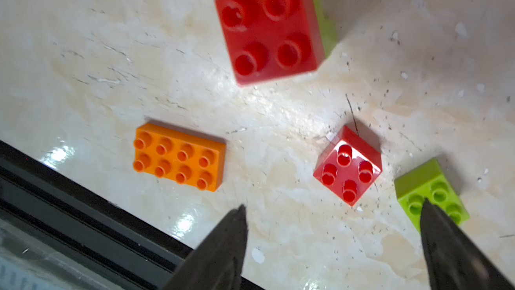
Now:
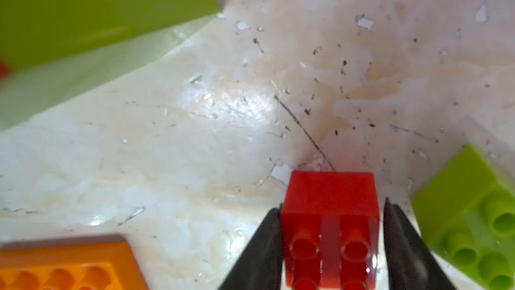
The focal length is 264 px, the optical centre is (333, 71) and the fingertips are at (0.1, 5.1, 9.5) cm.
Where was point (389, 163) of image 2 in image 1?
[392, 153]
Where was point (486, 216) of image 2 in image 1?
[431, 191]
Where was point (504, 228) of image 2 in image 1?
[438, 200]
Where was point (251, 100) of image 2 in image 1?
[332, 92]
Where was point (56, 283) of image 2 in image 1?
[185, 151]
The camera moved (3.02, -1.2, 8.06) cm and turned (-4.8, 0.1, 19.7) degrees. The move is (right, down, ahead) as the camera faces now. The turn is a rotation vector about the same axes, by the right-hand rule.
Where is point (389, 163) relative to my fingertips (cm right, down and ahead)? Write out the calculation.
Match in image 1: (392, 153)
Lens distortion: small
Corrected for the turn = (392, 153) rotated by (4.8, -0.1, -19.7) degrees = (410, 106)
Shift in y = 106 - 163 = -57 px
Pixels from centre = 106 - 71 = 35 px
Depth = (focal length × move down - pixels from centre × move ahead) / shift = (264 × (-1.2) - 35 × 8.06) / (-57) = (-316.8 - 282.1) / (-57) = -598.9 / (-57) = 10.5 cm
Right of the camera ≈ 2.2 cm
Down from the camera ≈ 3.4 cm
From the fingertips = (right, down, depth) - fingertips = (2.2, 3.4, 10.5) - (0.1, 5.1, 9.5) = (2.1, -1.7, 1.0) cm
Between the fingers? no
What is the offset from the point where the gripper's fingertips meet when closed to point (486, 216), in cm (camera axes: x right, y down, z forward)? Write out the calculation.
Match in image 1: (431, 191)
Lens distortion: small
Corrected for the turn = (431, 191) rotated by (4.8, -0.1, -19.7) degrees = (458, 127)
Shift in y = 127 - 216 = -89 px
Pixels from centre = 127 - 71 = 56 px
Depth = (focal length × move down - pixels from centre × move ahead) / shift = (264 × (-1.2) - 56 × 8.06) / (-89) = (-316.8 - 451.36) / (-89) = -768.16 / (-89) = 8.6 cm
Right of the camera ≈ 5.0 cm
Down from the camera ≈ 4.4 cm
From the fingertips = (right, down, depth) - fingertips = (5.0, 4.4, 8.6) - (0.1, 5.1, 9.5) = (4.9, -0.7, -0.9) cm
Between the fingers? maybe
